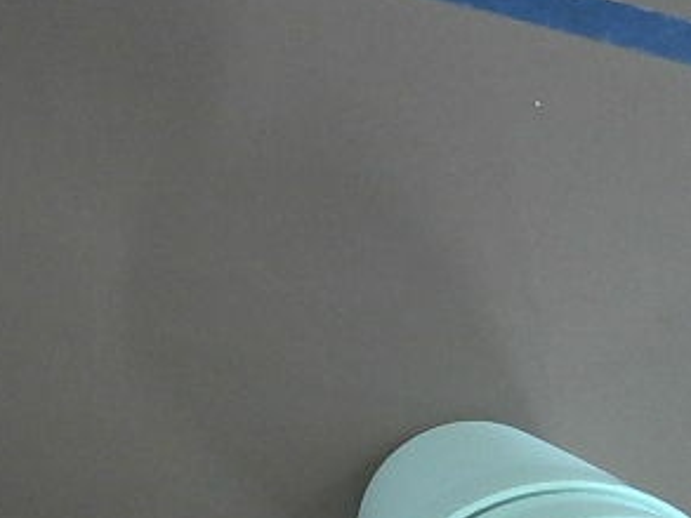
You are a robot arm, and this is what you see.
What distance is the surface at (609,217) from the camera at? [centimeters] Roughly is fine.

27 centimetres

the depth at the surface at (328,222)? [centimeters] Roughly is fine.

27 centimetres

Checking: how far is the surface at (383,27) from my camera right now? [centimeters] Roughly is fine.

26 centimetres

